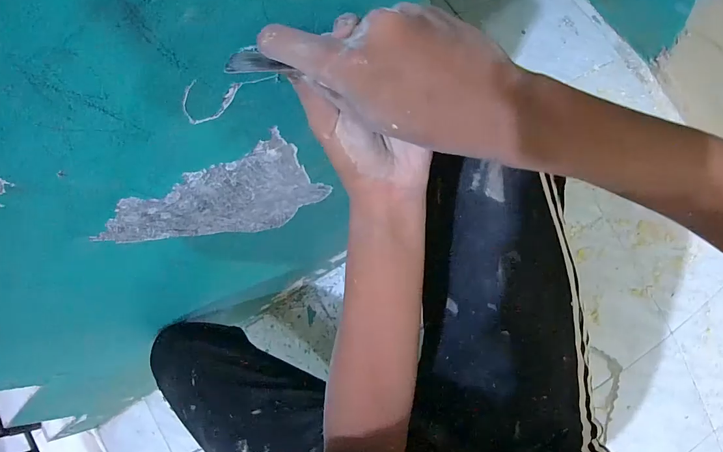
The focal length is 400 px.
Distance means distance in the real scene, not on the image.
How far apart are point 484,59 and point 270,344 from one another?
2.573ft

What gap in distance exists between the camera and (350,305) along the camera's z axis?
298 mm

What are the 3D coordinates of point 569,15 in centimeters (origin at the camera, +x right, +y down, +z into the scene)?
(49.3, -55.5, 81.9)

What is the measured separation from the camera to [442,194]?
1.332 ft

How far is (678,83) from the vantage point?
0.659 meters

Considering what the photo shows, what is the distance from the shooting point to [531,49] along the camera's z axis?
82.4 cm

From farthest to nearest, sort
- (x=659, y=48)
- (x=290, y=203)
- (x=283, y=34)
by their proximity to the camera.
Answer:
1. (x=659, y=48)
2. (x=290, y=203)
3. (x=283, y=34)

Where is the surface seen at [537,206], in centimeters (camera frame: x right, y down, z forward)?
(17.5, -2.1, 37.3)

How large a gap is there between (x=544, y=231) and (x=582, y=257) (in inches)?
17.17

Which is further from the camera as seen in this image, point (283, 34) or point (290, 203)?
point (290, 203)

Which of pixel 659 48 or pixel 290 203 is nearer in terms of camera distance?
pixel 290 203

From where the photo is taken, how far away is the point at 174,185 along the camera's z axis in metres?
0.297

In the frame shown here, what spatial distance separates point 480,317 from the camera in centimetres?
37.6

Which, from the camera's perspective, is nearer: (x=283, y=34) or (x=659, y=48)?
(x=283, y=34)

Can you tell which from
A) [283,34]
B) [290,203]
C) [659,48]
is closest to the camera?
[283,34]

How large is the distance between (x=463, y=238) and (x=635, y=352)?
0.574 meters

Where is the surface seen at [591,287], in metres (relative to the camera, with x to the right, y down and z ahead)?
(0.454, 0.121, 0.698)

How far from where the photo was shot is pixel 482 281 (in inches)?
14.82

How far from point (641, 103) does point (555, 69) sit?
22.4 centimetres

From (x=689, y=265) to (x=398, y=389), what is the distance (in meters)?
0.757

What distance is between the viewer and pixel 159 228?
336 millimetres

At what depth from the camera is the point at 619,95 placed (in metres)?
0.756

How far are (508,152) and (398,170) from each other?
0.084 m
